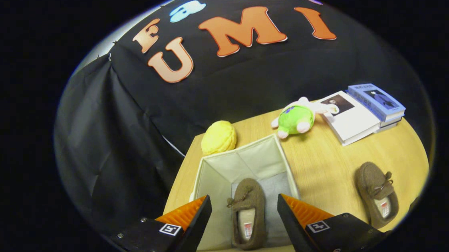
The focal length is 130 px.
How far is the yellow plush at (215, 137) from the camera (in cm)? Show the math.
Real span ≈ 14.1 cm
Edge pixels: (201, 140), (235, 133)
Span in pixels = √((235 − 201)² + (140 − 133)²) = 35 px
Distance = focal length × real span / span in pixels = 130 × 14.1 / 35 = 52.4 cm
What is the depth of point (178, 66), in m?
0.544
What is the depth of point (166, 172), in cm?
87.5
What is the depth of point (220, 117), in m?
0.795
